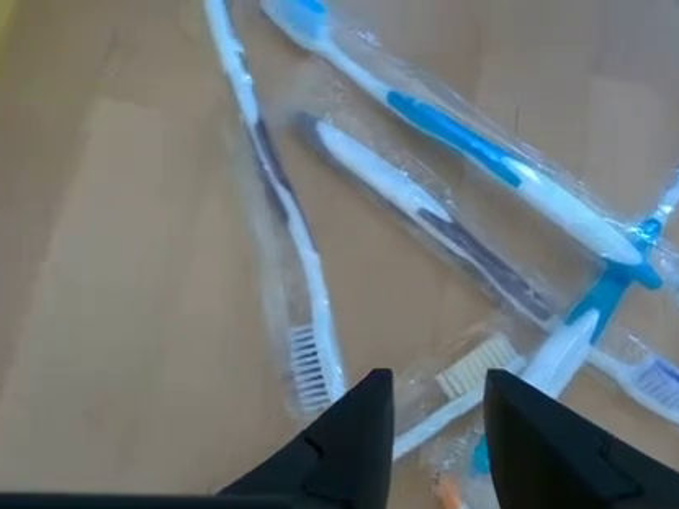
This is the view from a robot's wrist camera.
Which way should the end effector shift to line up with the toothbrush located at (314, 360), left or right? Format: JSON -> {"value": "left"}
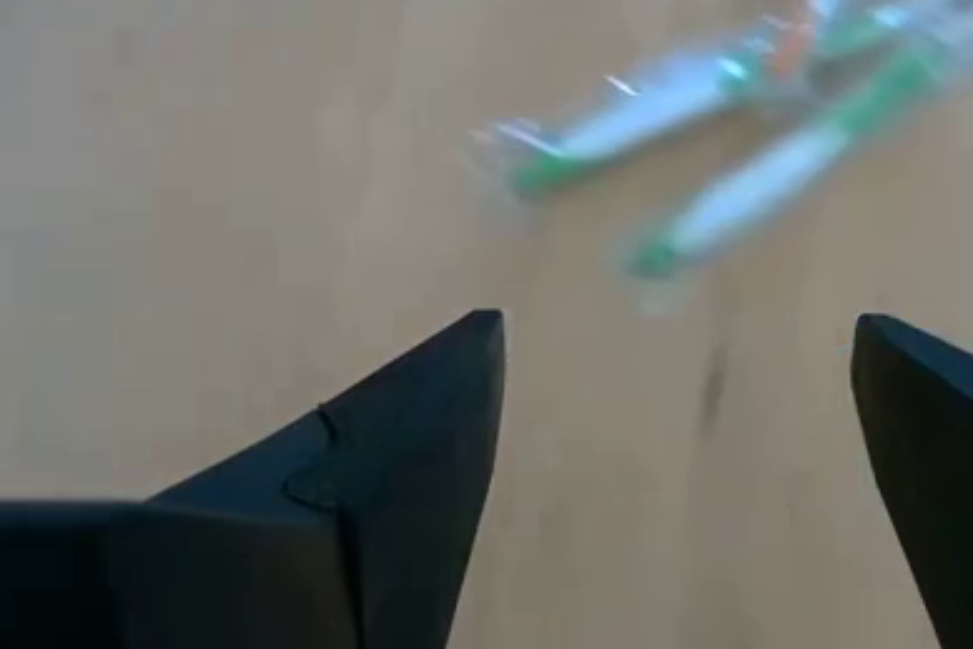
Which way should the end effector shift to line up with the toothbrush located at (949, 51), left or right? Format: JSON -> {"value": "right"}
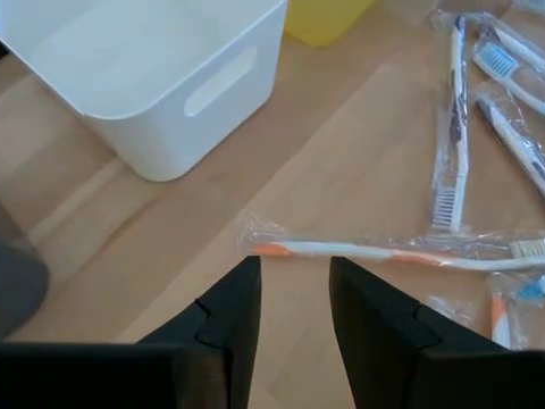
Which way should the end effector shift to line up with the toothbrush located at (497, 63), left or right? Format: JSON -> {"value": "right"}
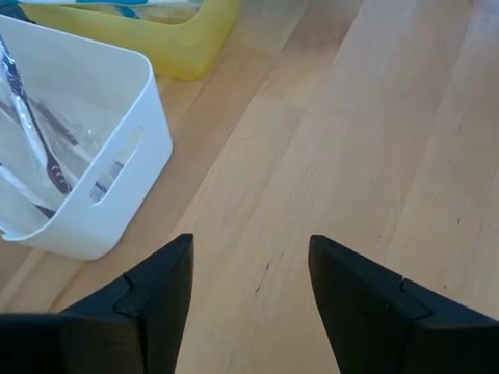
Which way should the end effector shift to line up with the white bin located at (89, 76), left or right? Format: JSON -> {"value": "left"}
